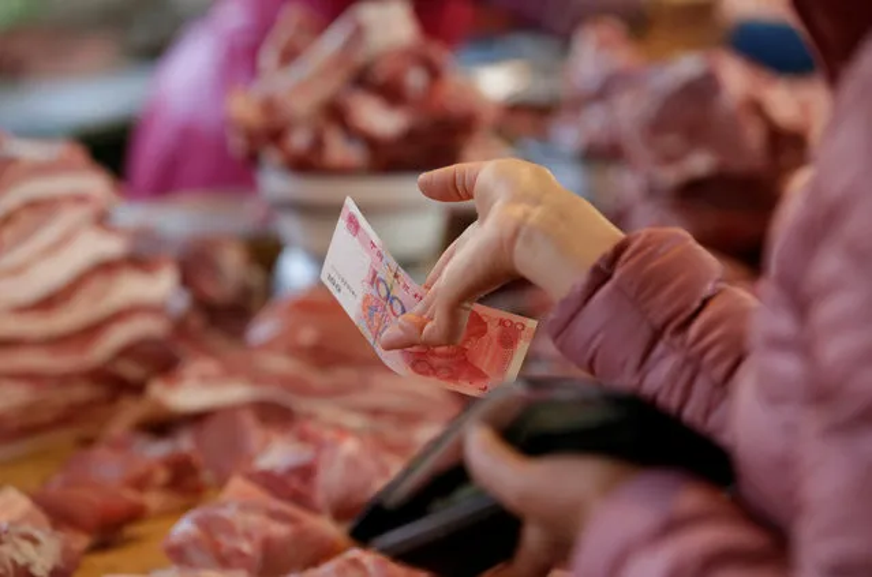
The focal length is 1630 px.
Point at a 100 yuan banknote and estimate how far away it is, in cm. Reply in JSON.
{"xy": [400, 293], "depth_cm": 97.4}
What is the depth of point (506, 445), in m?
0.878
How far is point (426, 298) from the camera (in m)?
0.965
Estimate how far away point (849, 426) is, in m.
0.751
